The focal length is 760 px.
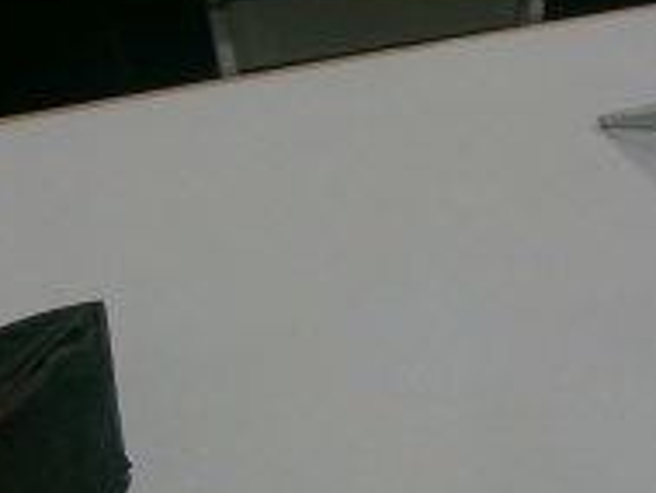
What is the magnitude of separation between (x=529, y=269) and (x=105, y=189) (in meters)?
0.18

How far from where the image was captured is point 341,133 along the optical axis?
0.35m

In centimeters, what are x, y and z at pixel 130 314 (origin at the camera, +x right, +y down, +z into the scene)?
(-6.1, 2.2, 24.3)

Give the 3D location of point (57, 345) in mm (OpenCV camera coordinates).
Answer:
(-29, 11, 84)

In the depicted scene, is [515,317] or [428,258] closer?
[515,317]

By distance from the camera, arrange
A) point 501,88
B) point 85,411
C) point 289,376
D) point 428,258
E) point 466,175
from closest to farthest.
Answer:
1. point 85,411
2. point 289,376
3. point 428,258
4. point 466,175
5. point 501,88

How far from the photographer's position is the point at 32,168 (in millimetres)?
356

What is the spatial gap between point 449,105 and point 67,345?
308 millimetres

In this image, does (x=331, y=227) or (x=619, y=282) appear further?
(x=331, y=227)

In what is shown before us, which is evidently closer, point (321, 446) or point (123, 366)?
point (321, 446)

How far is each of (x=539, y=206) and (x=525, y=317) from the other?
0.229 ft

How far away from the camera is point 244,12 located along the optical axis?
54.28 inches

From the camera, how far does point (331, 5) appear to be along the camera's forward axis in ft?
4.62

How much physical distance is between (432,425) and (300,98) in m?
0.25

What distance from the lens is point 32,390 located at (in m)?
0.08

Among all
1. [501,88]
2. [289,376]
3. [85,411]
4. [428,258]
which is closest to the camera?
[85,411]

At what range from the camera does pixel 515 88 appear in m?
0.38

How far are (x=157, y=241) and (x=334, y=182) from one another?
2.89 inches

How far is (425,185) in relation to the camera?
29.5 centimetres

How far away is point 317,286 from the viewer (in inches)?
9.53

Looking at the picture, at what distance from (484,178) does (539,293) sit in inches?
3.25

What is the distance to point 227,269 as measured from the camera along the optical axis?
0.26 m

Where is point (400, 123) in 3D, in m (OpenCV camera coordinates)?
(0.035, -0.057, 0.356)
